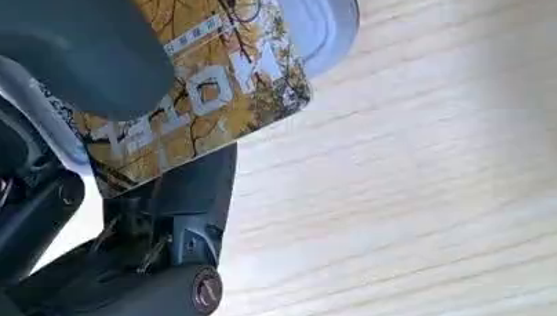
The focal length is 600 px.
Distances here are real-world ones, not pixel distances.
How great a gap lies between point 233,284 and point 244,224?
3.1cm

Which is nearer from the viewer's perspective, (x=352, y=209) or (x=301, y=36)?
(x=301, y=36)

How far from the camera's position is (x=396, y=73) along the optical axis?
0.173 m

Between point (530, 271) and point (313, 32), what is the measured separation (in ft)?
0.415

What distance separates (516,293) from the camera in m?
0.227

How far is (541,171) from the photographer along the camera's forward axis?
7.66 inches

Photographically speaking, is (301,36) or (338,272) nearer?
(301,36)

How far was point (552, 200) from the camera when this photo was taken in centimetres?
20.2

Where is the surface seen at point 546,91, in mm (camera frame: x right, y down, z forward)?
(71, -18, 178)

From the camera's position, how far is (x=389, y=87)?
175 millimetres

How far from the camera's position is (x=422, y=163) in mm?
192

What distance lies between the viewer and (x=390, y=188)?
197 mm

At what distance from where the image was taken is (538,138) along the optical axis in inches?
7.39

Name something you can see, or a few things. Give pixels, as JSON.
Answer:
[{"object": "card", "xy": [204, 17]}]

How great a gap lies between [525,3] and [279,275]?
11.6 centimetres

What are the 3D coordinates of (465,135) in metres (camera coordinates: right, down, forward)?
(0.053, -0.006, 0.186)

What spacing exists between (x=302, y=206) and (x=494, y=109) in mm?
63
